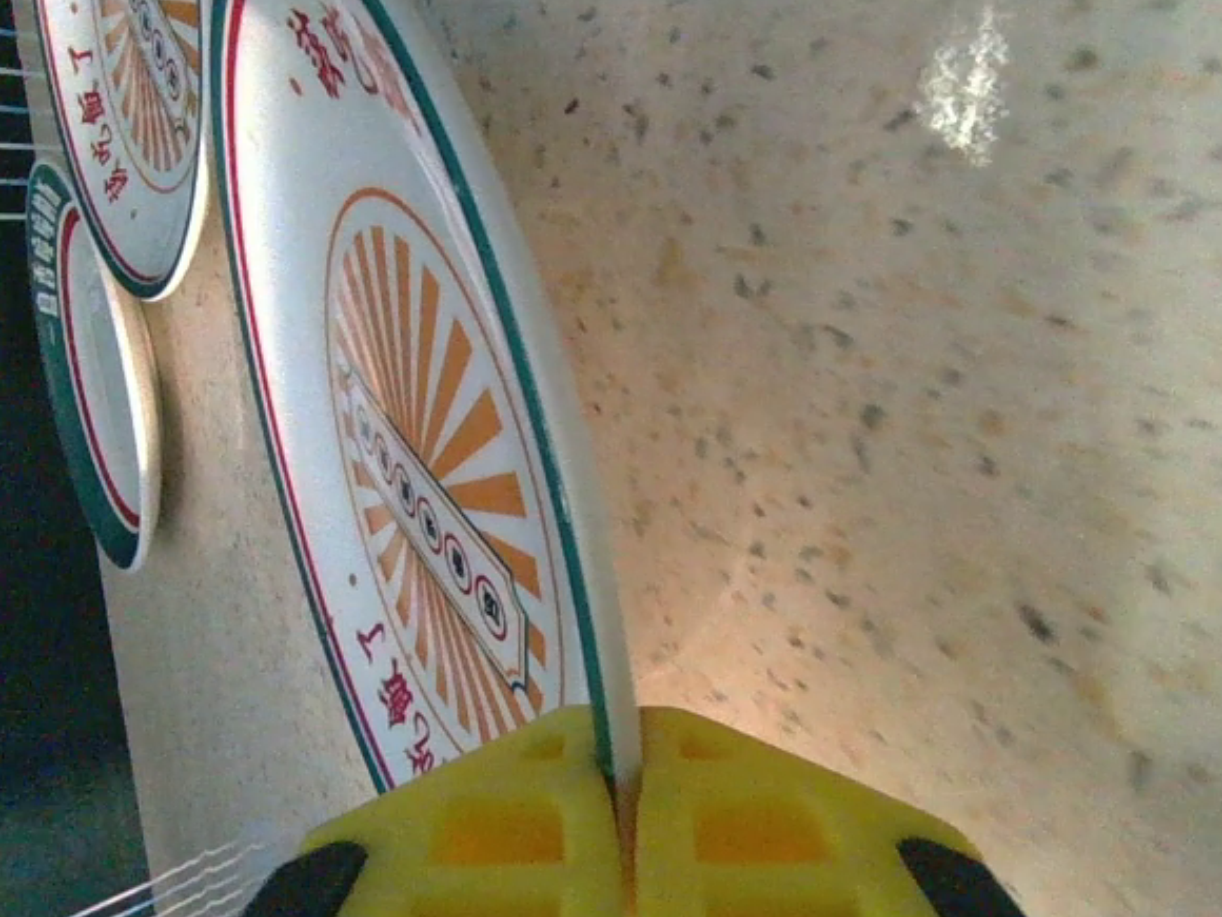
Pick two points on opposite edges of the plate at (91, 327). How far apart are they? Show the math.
Real span ≈ 16.8 cm
Edge pixels: (57, 170), (140, 564)
Apparent span = √((140 - 57)² + (564 - 170)²) = 403 px
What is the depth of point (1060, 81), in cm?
7.6
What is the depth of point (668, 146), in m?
0.113
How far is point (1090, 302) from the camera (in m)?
0.078
